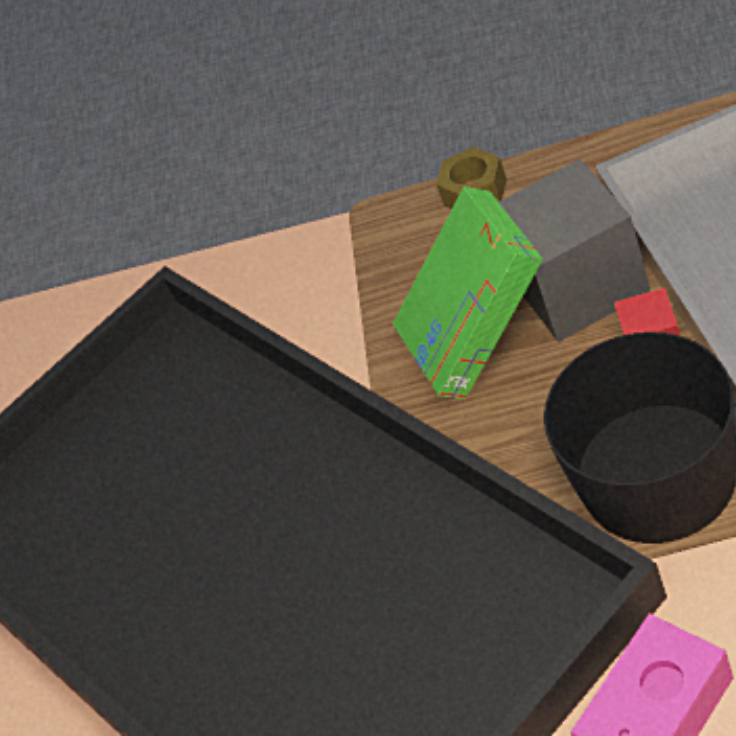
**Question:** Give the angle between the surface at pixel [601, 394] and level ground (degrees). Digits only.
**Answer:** 83

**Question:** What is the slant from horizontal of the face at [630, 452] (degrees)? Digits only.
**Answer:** 0

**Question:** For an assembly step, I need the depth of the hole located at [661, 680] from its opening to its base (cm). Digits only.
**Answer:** 0.6

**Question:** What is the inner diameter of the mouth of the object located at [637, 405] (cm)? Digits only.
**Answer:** 9.4

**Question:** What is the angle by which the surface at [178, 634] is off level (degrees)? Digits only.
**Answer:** 0

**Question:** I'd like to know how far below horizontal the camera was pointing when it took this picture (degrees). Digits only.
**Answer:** 46

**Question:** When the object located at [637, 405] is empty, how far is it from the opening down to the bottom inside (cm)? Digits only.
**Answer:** 5.4

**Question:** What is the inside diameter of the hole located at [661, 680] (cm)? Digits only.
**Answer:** 2.1

